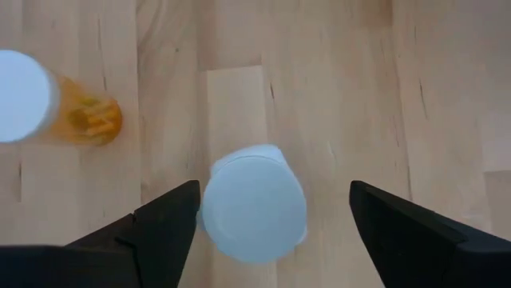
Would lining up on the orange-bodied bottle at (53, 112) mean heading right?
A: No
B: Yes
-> A
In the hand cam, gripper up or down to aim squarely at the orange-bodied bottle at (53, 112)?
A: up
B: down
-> A
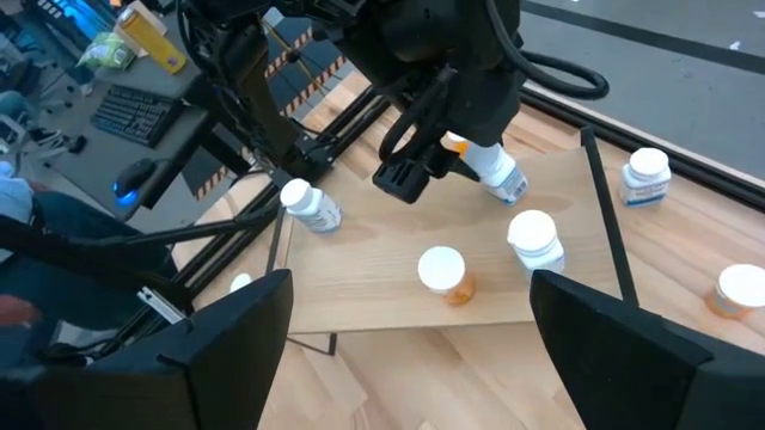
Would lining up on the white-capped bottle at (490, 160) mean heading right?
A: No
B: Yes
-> B
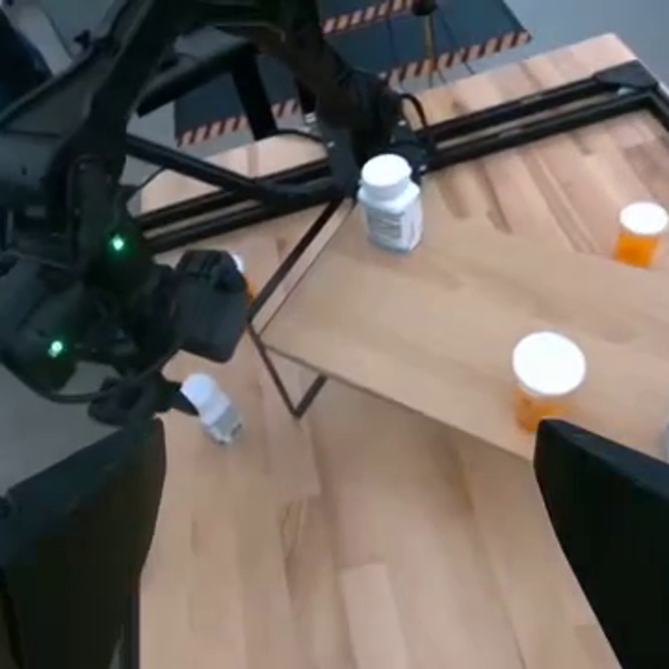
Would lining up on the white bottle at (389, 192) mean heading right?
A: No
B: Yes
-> B
